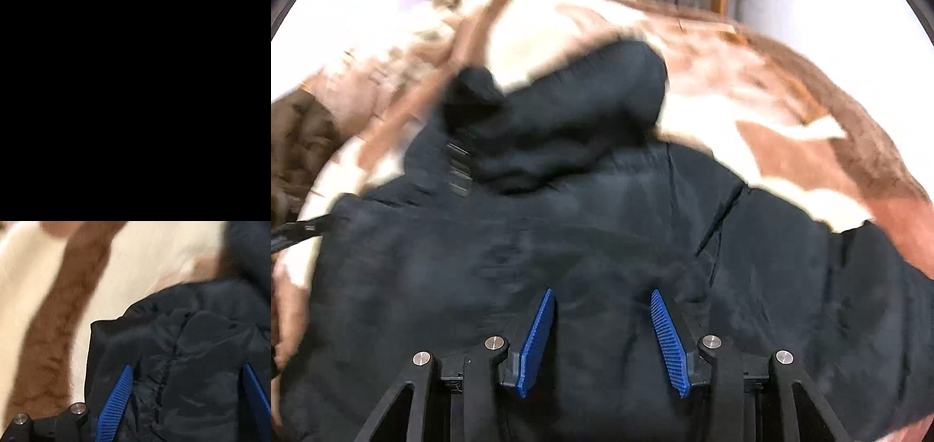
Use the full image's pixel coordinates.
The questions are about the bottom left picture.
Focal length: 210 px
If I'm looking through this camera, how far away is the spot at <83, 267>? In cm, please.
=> 21.9cm.
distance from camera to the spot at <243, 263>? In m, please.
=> 0.166m.
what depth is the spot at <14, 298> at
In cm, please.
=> 20.5cm.
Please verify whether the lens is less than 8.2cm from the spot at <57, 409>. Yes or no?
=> No.
